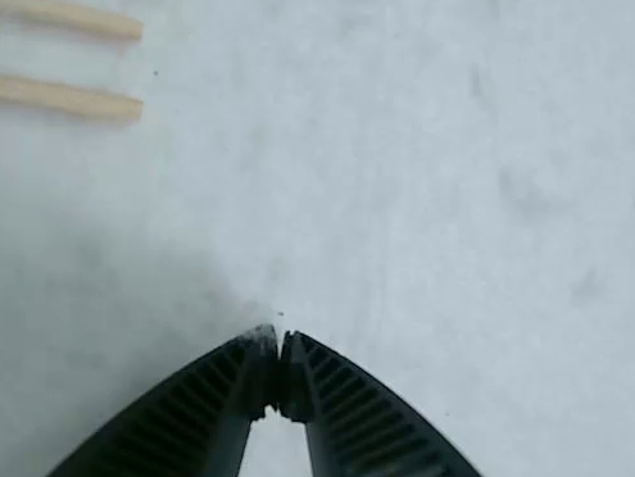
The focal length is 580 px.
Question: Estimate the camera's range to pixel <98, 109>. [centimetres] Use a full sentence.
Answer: In this image, the depth of pixel <98, 109> is roughly 13.5 centimetres.

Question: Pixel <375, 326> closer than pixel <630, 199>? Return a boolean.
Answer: True

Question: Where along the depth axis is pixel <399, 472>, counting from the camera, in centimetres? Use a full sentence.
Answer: In this image, the depth of pixel <399, 472> is roughly 8.9 centimetres.

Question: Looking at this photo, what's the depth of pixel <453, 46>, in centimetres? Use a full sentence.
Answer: From where the picture was taken, pixel <453, 46> is about 17.0 centimetres away.

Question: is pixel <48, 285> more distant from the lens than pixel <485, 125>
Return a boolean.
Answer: False

